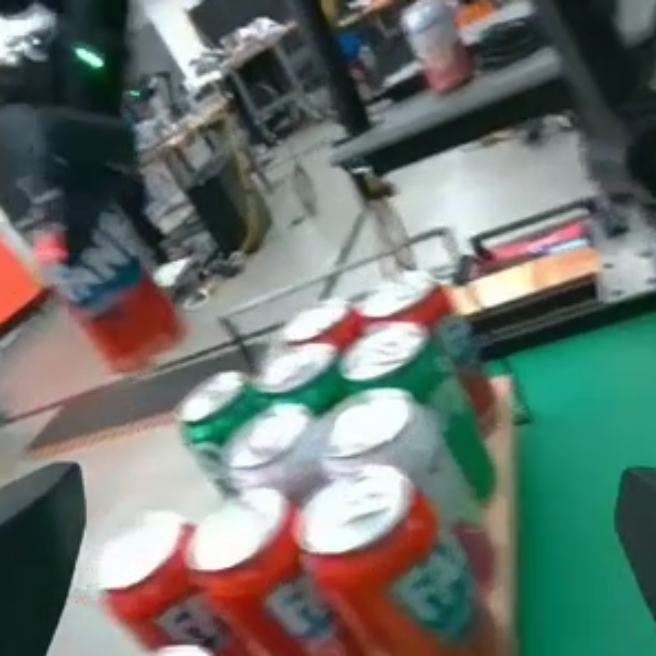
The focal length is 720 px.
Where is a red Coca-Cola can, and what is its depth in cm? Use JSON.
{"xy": [411, 298], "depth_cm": 47.8}
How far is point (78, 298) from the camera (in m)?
0.50
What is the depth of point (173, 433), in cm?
300.0
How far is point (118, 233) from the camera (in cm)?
48.6
